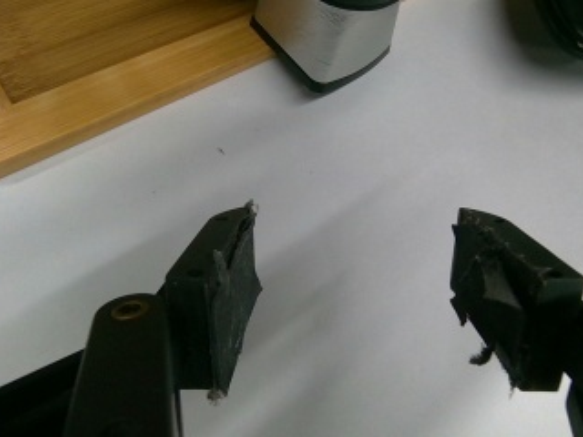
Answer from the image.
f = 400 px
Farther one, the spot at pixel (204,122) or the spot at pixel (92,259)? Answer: spot at pixel (204,122)
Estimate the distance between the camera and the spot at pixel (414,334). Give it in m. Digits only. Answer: 0.162
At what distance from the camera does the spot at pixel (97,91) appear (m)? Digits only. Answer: 0.164
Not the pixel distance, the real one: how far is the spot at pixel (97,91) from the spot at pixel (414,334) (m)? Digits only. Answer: 0.163
